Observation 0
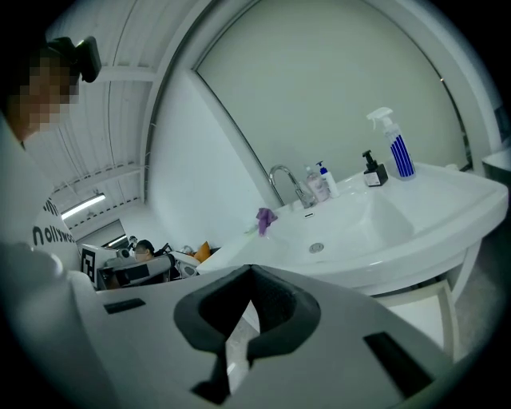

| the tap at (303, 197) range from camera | 56.4 cm |
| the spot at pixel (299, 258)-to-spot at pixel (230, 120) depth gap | 38.6 cm |
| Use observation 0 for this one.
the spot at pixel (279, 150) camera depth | 78.1 cm |
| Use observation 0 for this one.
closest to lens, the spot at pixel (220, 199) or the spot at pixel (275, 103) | The spot at pixel (275, 103) |
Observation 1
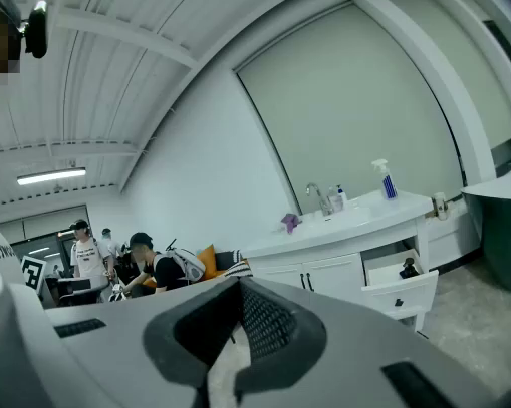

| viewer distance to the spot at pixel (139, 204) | 274.0 cm |
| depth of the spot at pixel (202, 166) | 163.7 cm |
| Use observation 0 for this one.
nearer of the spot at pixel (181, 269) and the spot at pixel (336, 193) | The spot at pixel (336, 193) |
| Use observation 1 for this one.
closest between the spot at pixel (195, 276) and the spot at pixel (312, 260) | The spot at pixel (312, 260) |
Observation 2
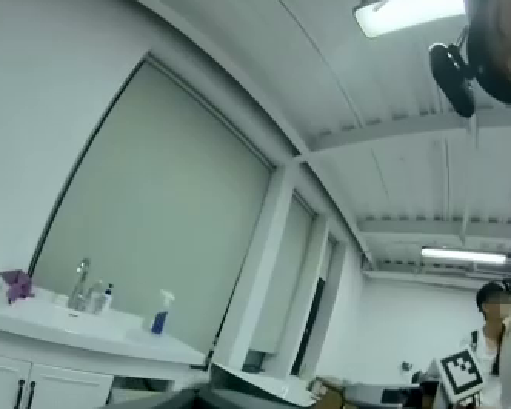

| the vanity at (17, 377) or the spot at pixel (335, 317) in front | The vanity at (17, 377) |
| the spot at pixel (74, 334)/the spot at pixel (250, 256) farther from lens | The spot at pixel (250, 256) |
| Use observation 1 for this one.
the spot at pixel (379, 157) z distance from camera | 101.2 cm |
